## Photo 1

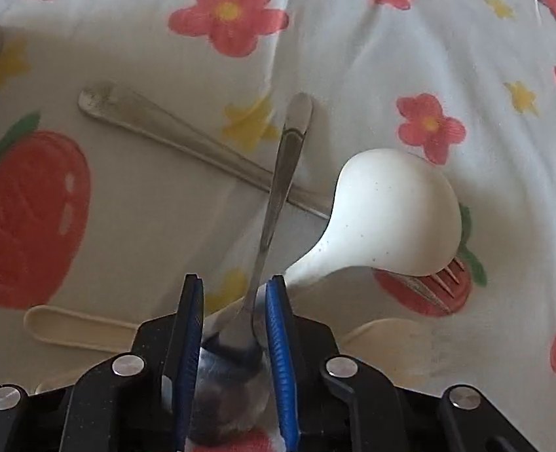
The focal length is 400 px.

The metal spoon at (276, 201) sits 15.1 cm from the camera.
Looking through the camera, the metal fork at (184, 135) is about 15.2 cm away.
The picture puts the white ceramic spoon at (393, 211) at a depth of 13.1 cm.
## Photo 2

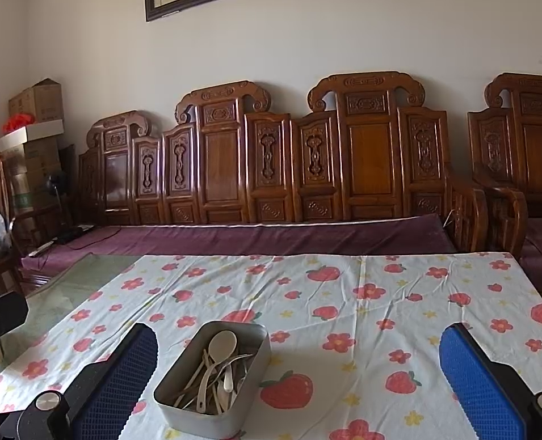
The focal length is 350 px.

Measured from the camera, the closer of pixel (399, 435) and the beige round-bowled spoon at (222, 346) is pixel (399, 435).
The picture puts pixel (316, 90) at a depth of 149.1 cm.
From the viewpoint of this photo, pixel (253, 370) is 47.8 cm away.
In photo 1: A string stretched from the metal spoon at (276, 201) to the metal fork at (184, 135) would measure 4.4 cm.
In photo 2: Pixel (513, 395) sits 6.6 cm from the camera.
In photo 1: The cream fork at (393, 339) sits 14.2 cm from the camera.
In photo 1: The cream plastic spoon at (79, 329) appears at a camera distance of 12.5 cm.
